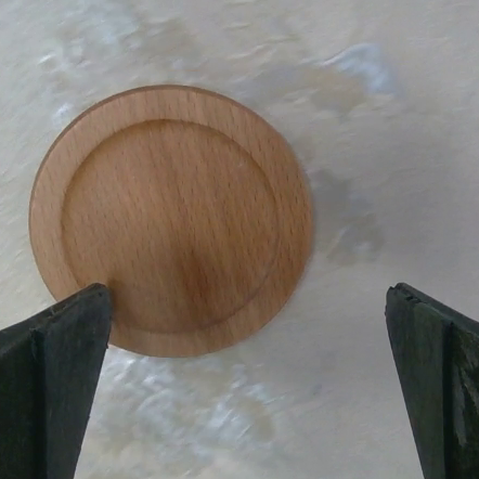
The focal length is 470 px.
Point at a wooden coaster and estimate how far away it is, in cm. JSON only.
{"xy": [171, 197], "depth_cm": 14.9}
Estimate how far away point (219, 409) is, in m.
0.18
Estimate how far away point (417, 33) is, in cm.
15.2
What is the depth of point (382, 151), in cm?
16.0
